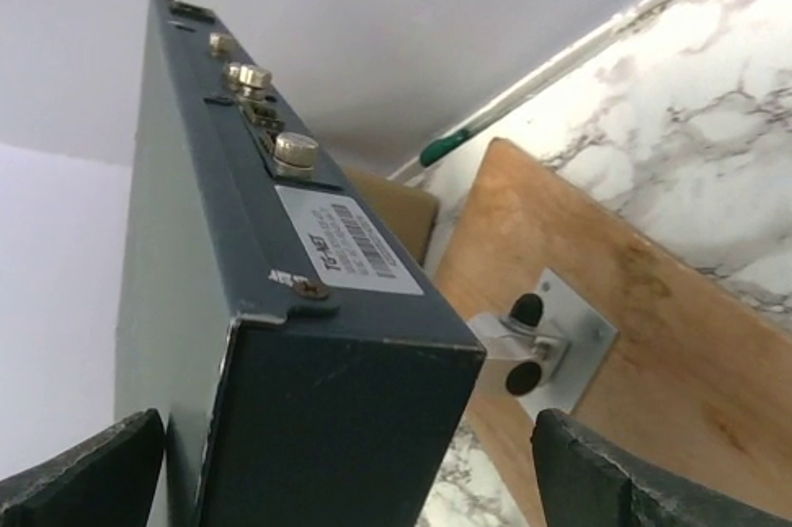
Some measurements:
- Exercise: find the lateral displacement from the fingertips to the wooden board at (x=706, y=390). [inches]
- right by 7.7 inches
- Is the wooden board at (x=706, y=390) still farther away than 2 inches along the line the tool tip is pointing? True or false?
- true
